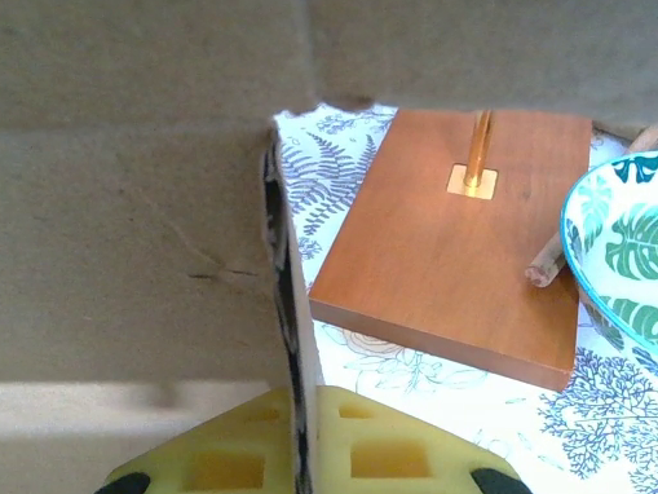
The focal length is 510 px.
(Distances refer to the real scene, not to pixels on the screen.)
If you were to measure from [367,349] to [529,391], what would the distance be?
2.88 inches

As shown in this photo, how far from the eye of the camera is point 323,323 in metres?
0.257

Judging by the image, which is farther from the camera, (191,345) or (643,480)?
(643,480)

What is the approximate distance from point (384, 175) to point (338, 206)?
0.112 feet

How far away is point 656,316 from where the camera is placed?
237 mm

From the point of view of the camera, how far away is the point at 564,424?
0.717ft

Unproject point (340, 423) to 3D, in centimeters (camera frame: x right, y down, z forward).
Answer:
(0.2, 2.7, 7.8)

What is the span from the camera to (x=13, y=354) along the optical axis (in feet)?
0.325

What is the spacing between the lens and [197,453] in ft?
0.229

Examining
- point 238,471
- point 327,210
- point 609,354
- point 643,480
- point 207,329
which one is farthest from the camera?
point 327,210

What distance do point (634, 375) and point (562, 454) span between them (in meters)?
0.052

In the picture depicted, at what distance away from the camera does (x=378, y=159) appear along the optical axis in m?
0.310

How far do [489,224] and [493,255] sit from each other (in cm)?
2.1

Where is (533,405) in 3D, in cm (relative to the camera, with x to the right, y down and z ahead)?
(8.8, 6.8, 22.4)

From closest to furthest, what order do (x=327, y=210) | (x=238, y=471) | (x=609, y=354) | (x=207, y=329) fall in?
(x=238, y=471) → (x=207, y=329) → (x=609, y=354) → (x=327, y=210)

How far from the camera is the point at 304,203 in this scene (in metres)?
0.313

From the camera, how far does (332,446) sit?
71 mm

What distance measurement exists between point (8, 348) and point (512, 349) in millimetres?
191

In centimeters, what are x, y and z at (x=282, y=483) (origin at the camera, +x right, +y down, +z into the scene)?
(-0.6, 2.9, 6.3)

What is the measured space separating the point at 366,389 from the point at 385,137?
6.39 inches

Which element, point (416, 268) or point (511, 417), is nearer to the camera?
point (511, 417)

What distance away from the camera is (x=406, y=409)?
0.744 ft

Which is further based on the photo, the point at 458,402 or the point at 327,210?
the point at 327,210
